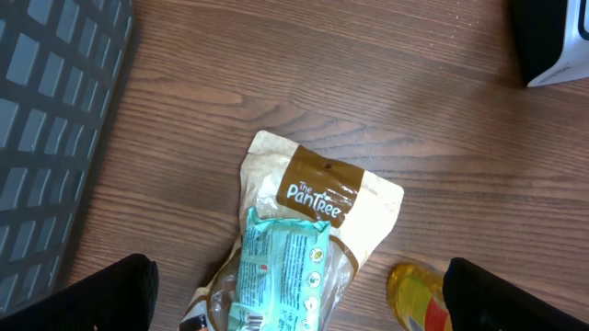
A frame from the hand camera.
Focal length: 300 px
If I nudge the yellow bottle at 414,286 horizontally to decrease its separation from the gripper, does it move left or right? left
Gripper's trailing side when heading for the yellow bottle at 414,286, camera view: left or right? left
